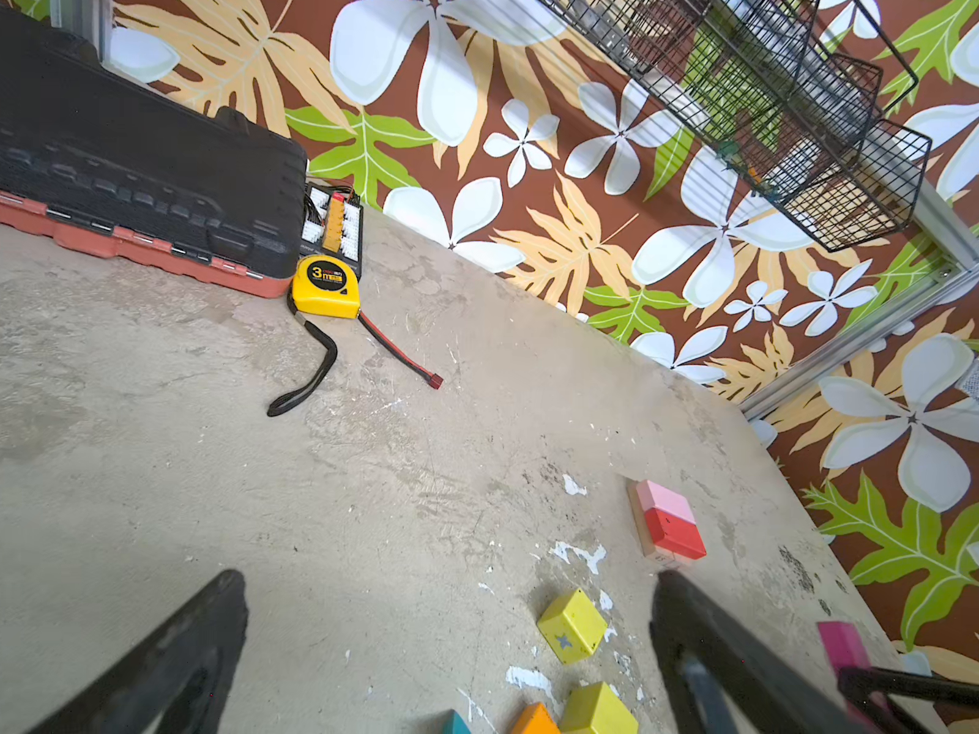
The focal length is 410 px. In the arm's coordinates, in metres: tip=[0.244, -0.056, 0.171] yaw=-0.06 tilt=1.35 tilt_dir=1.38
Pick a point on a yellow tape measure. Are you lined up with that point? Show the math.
Yellow tape measure: pixel (323, 281)
Where the gripper would land if it went straight down: (262, 733)
Error right in the image ≈ -0.047 m, after correcting for the viewing angle (in raw pixels, the point is right of the landing spot)
Error up in the image ≈ 0.283 m
Image right, in the arm's axes = (cos(yaw), sin(yaw)) = (cos(-0.06), sin(-0.06)) = (0.998, -0.060)
Image up, in the arm's axes = (-sin(yaw), cos(yaw)) = (0.060, 0.998)
Move = error right * image right + error up * image up = -0.047 * (0.998, -0.060) + 0.283 * (0.060, 0.998) = (-0.030, 0.285) m
Goal = tip + move = (0.244, -0.056) + (-0.030, 0.285) = (0.214, 0.229) m
Length of the move = sqrt((-0.030)^2 + 0.285^2) = 0.287 m
Lined up (within 0.02 m)? 0.287 >= 0.02, so no
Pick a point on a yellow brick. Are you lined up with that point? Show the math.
Yellow brick: pixel (571, 625)
Where the gripper would land if it went straight down: (262, 733)
Error right in the image ≈ 0.176 m
Error up in the image ≈ 0.061 m
Image right, in the arm's axes = (cos(yaw), sin(yaw)) = (cos(-0.06), sin(-0.06)) = (0.998, -0.060)
Image up, in the arm's axes = (-sin(yaw), cos(yaw)) = (0.060, 0.998)
Move = error right * image right + error up * image up = 0.176 * (0.998, -0.060) + 0.061 * (0.060, 0.998) = (0.179, 0.050) m
Goal = tip + move = (0.244, -0.056) + (0.179, 0.050) = (0.423, -0.006) m
Length of the move = sqrt(0.179^2 + 0.050^2) = 0.186 m
Lined up (within 0.02 m)? 0.186 >= 0.02, so no
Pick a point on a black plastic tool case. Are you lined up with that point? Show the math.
Black plastic tool case: pixel (0, 115)
Where the gripper would land if it went straight down: (262, 733)
Error right in the image ≈ -0.254 m
Error up in the image ≈ 0.247 m
Image right, in the arm's axes = (cos(yaw), sin(yaw)) = (cos(-0.06), sin(-0.06)) = (0.998, -0.060)
Image up, in the arm's axes = (-sin(yaw), cos(yaw)) = (0.060, 0.998)
Move = error right * image right + error up * image up = -0.254 * (0.998, -0.060) + 0.247 * (0.060, 0.998) = (-0.239, 0.262) m
Goal = tip + move = (0.244, -0.056) + (-0.239, 0.262) = (0.005, 0.206) m
Length of the move = sqrt((-0.239)^2 + 0.262^2) = 0.355 m
Lined up (within 0.02 m)? 0.355 >= 0.02, so no
